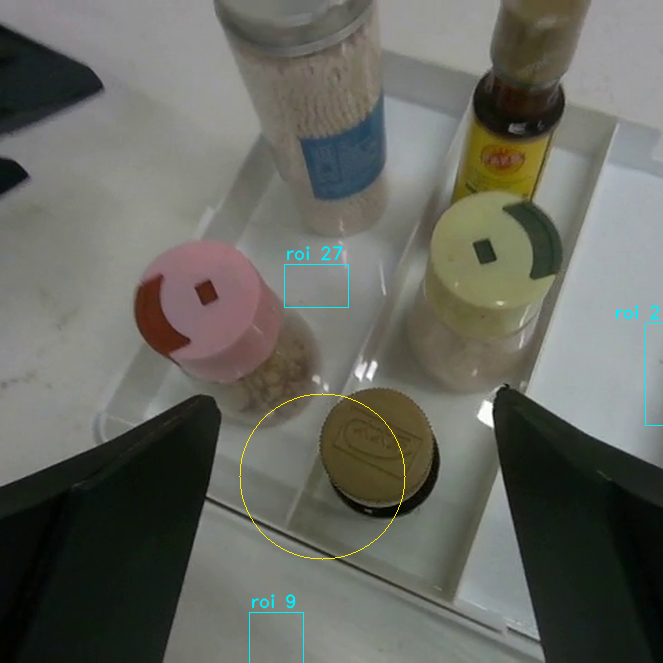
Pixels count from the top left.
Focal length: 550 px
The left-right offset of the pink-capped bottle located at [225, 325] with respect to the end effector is five centimetres to the left.
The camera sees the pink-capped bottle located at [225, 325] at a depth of nineteen centimetres.
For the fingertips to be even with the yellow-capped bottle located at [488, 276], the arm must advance six centimetres.
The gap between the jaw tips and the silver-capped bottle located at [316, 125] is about thirteen centimetres.
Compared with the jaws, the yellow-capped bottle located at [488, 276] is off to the right.
